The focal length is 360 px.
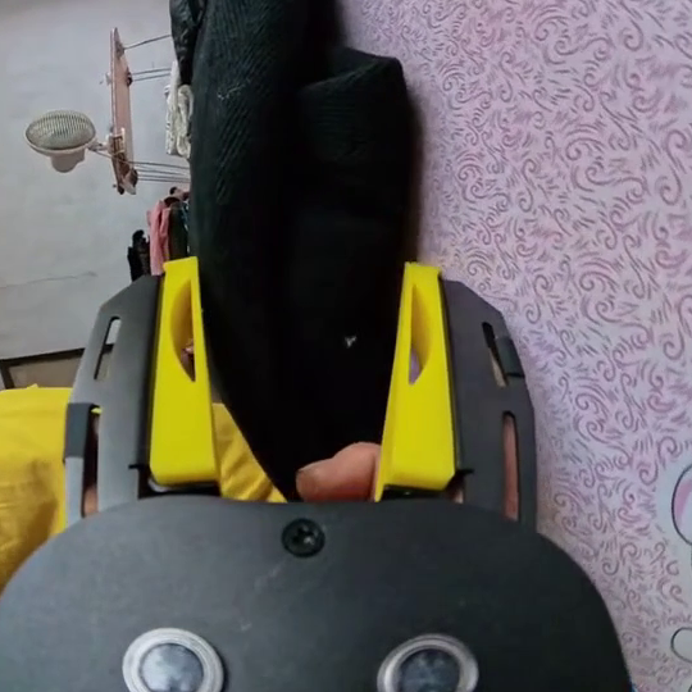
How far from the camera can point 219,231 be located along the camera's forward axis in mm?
103

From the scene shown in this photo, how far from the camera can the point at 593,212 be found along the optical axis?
71mm

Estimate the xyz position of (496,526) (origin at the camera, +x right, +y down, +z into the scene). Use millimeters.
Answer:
(26, 31, 56)

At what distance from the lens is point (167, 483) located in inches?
2.41

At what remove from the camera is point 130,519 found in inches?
1.90

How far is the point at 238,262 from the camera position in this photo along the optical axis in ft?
0.352

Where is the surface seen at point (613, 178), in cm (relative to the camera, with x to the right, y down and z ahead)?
(6.2, -3.3, 6.4)

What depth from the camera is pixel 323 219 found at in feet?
0.379

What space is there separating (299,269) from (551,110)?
3.58 inches

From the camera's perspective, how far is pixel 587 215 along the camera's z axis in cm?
7.3

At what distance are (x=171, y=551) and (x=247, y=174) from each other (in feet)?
0.331

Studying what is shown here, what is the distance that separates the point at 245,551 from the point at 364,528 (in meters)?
0.018

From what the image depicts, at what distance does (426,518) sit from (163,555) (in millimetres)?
41

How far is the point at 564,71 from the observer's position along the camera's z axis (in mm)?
61

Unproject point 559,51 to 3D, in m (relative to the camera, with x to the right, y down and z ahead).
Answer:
(0.056, -0.066, 0.060)

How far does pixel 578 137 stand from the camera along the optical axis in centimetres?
6.7

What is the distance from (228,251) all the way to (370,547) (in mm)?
90
